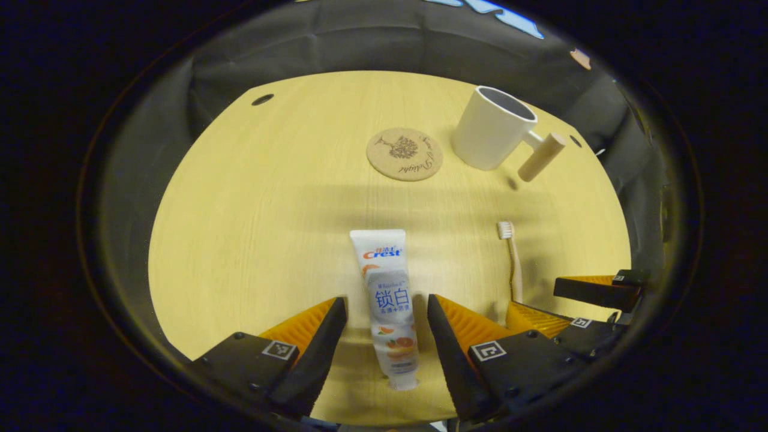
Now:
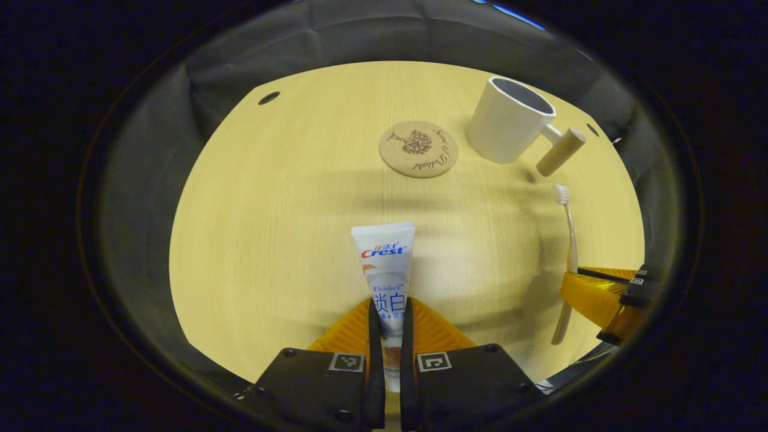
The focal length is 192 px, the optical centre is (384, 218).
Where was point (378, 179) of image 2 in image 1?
[364, 182]
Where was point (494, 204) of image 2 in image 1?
[477, 209]
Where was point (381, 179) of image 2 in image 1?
[367, 181]
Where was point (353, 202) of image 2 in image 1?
[338, 203]
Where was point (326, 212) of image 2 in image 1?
[310, 212]
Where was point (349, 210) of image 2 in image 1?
[334, 211]
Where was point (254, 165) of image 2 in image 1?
[242, 164]
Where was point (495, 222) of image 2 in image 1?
[478, 226]
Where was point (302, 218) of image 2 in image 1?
[286, 217]
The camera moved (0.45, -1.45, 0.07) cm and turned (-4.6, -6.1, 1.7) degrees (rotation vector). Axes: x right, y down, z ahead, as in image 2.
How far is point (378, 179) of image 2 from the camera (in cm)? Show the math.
Same point in image 1: (364, 182)
Lens distortion: small
With the camera's turn undone = (364, 182) rotated by (4.6, 6.1, -1.7) degrees = (383, 166)
Parallax in y = 166 - 179 = -13 px
Pixels from centre = 166 - 218 = -52 px
Depth = (focal length × move down - pixels from centre × move ahead) / parallax = (192 × (-1.45) - (-52) × 0.07) / (-13) = (-278.4 - (-3.64)) / (-13) = -274.76 / (-13) = 21.1 cm
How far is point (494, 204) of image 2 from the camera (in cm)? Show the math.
Same point in image 1: (477, 209)
Lens distortion: too large to triangulate
Depth by eye ≈ 20.0 cm
